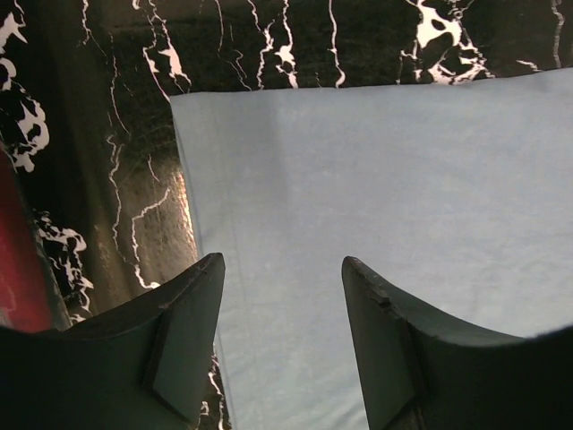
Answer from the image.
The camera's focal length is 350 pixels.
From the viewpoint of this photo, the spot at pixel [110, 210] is 0.22 m away.
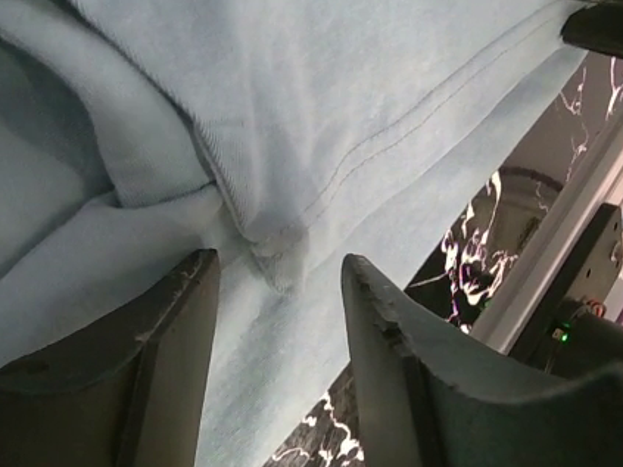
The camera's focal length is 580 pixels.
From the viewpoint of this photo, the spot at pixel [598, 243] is 0.36 m away.
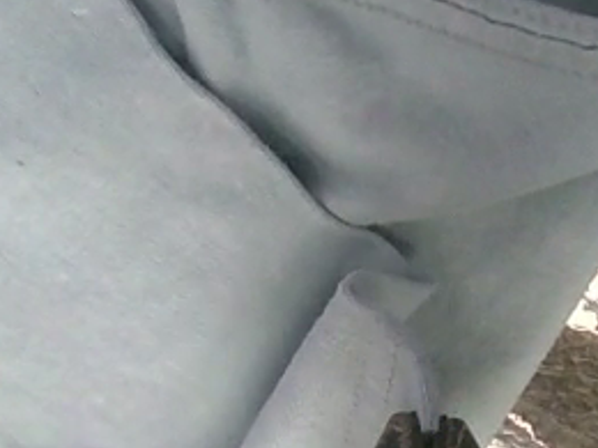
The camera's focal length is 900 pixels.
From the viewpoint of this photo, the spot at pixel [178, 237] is 0.19 m away.
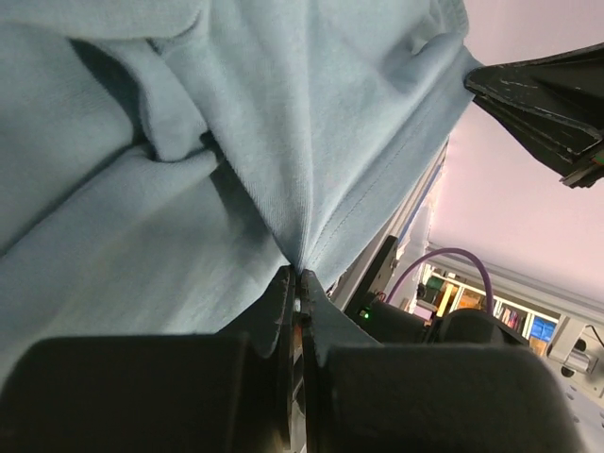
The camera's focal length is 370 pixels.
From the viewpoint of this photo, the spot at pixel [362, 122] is 0.17 m away.
